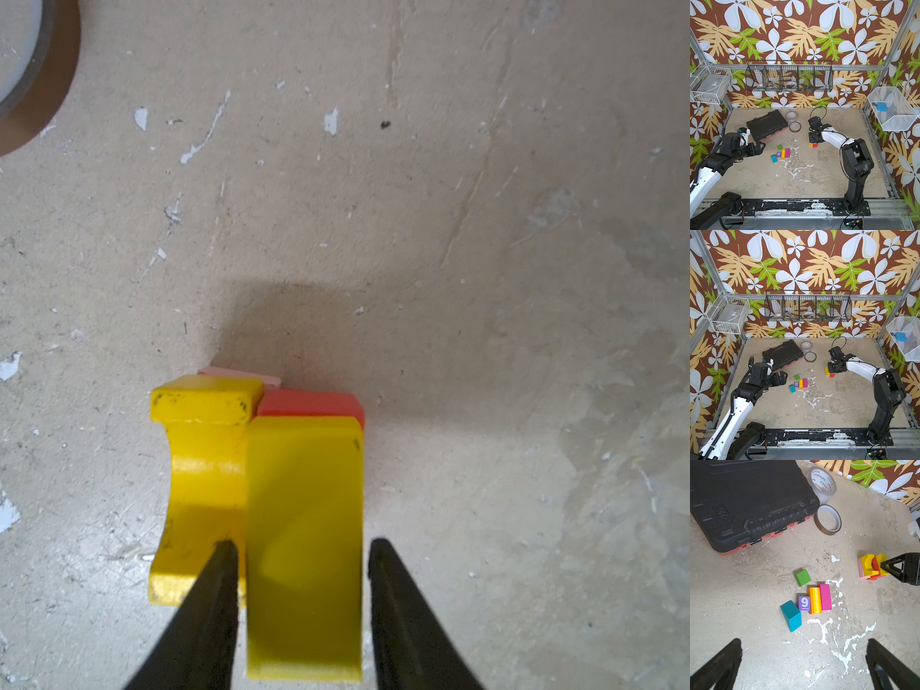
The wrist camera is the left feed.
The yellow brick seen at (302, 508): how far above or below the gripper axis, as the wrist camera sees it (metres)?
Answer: 0.014 m up
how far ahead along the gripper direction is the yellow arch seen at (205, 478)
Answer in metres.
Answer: 0.031 m
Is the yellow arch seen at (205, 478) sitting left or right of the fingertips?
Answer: left
